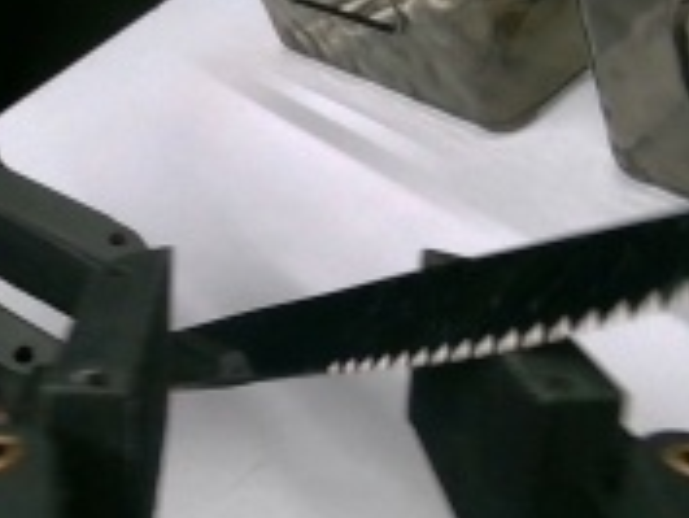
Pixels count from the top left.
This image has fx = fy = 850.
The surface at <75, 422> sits 7 cm from the camera.
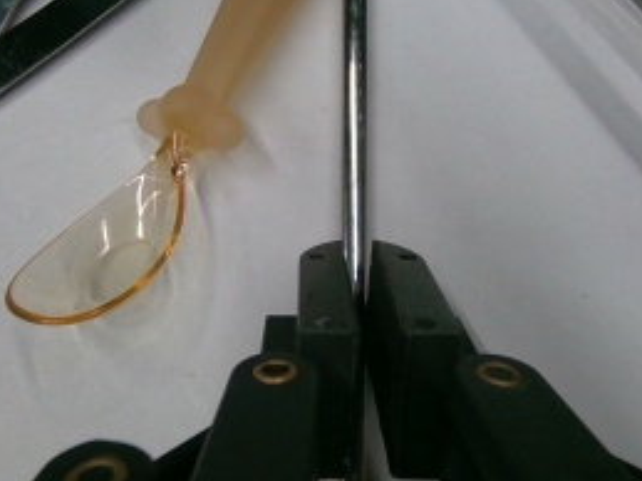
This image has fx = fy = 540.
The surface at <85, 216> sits 12 cm from the camera.
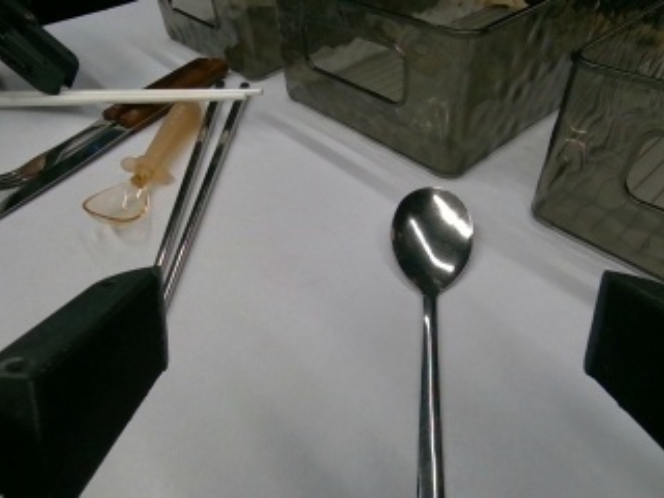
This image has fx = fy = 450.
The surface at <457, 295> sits 19 cm from the camera.
